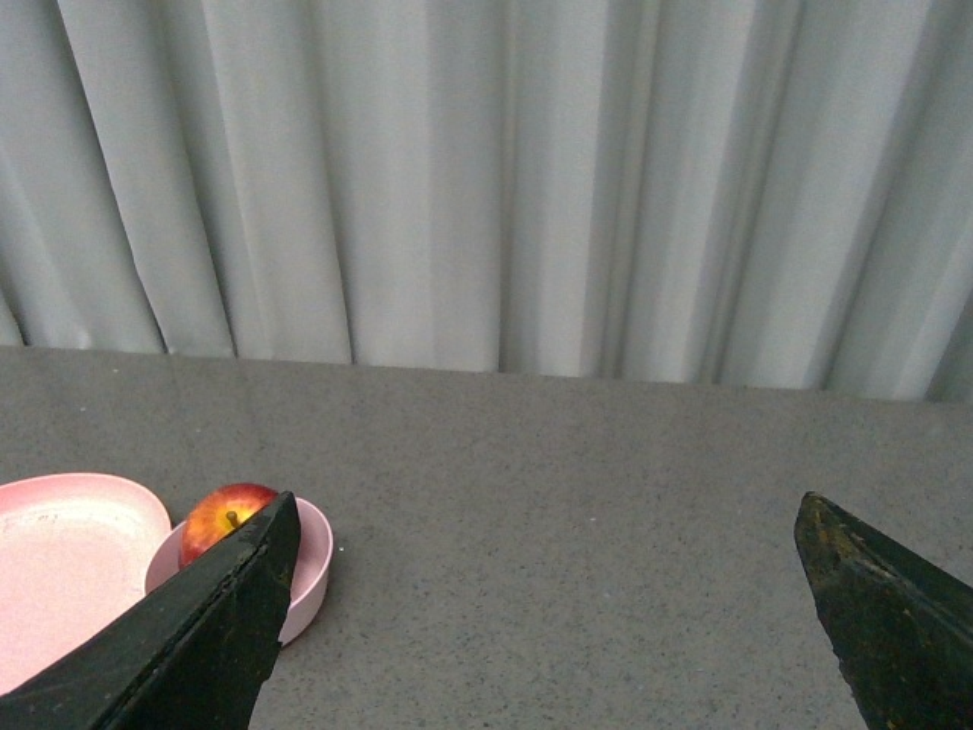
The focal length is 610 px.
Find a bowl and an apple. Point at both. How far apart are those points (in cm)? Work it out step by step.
Bowl: pixel (309, 584), depth ≈ 41.5 cm
Apple: pixel (231, 505), depth ≈ 37.9 cm
Gap across the image ≈ 7.3 cm
Depth gap = 41.5 - 37.9 = 3.6 cm
Total distance = sqrt(gap across the image^2 + depth gap^2) = sqrt(7.3^2 + 3.6^2) = 8.1 cm
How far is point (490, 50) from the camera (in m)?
0.547
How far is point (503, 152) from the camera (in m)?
0.614
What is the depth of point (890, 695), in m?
0.080
